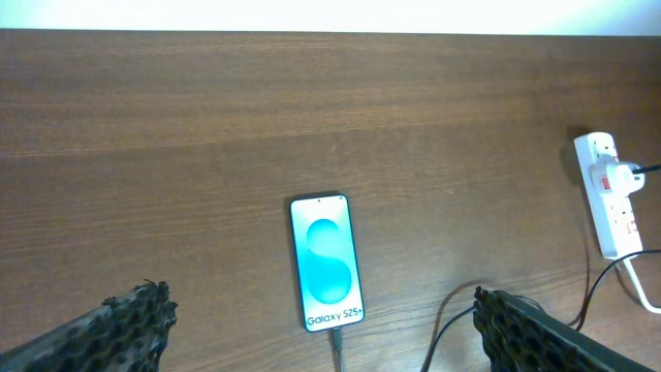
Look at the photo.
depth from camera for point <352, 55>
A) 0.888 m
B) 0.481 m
B
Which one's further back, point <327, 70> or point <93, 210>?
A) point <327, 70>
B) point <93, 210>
A
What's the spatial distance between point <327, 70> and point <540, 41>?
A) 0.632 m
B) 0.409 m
B
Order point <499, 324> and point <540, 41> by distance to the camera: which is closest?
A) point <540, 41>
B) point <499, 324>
B
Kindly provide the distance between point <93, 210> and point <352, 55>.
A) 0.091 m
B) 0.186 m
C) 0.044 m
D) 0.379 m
D
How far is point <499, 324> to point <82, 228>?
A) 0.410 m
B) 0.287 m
A
